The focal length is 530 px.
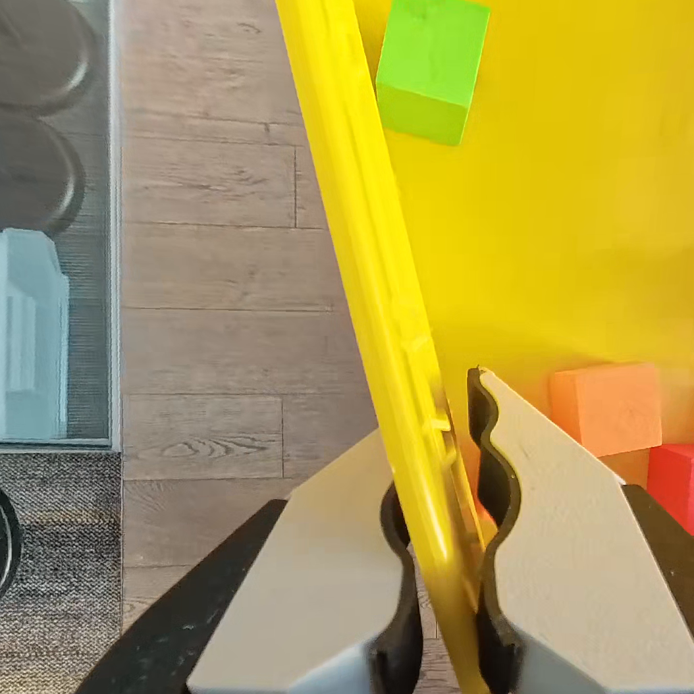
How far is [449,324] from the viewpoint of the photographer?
174mm

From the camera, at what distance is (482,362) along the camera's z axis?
0.566 feet

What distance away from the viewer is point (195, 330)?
1.138m

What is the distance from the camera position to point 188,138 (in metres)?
1.218

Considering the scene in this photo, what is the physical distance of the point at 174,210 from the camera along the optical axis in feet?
3.907

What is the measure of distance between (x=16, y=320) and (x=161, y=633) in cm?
109.7

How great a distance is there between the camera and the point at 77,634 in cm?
104.3

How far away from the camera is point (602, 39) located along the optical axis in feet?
0.590

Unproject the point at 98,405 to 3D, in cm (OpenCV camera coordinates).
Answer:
(-45.7, 13.0, 112.5)

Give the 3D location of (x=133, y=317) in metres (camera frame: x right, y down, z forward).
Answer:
(-0.392, -0.038, 1.154)

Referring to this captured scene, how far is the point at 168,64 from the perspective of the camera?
1.252 meters

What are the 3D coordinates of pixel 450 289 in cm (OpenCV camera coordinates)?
(3.5, -1.7, 17.5)

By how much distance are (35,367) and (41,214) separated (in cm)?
31.2

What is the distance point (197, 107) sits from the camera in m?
1.230
